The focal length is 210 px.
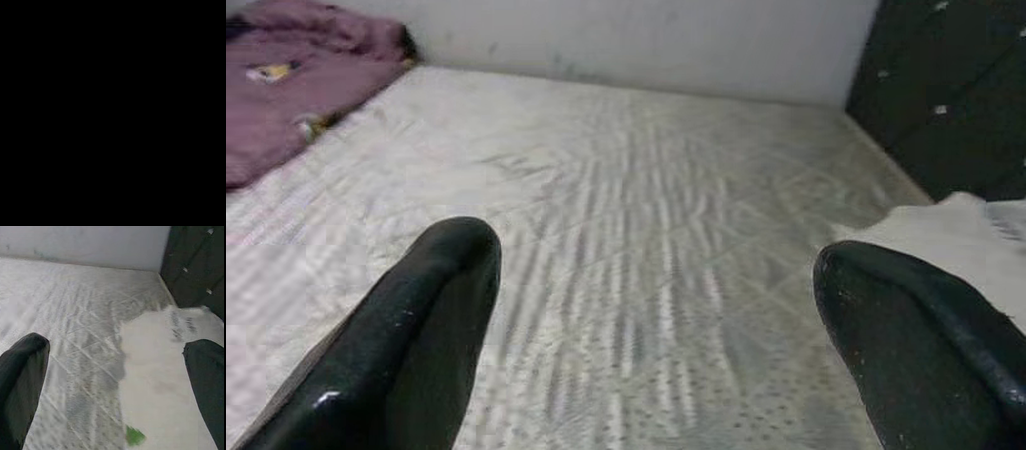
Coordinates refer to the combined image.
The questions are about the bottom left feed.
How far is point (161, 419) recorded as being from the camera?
385mm

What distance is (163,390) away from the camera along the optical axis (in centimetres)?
42.1

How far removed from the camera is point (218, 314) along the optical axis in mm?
698

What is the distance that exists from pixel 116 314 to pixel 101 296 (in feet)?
0.57

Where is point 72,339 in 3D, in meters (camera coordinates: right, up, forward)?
(-0.144, -0.006, 0.748)

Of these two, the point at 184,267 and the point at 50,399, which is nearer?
the point at 50,399

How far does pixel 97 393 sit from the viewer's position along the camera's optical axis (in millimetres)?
578

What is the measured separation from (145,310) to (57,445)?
2.296ft

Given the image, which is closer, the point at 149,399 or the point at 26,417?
the point at 26,417

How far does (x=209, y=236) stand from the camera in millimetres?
790

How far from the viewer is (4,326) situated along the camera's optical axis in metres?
0.76

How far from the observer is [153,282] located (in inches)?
49.79

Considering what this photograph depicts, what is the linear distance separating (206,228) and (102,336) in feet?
1.89

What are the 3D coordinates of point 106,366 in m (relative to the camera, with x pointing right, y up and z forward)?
(-0.019, -0.091, 0.665)

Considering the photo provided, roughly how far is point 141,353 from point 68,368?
23.4 cm

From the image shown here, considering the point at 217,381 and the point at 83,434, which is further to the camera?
the point at 83,434

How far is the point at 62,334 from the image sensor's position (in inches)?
30.11
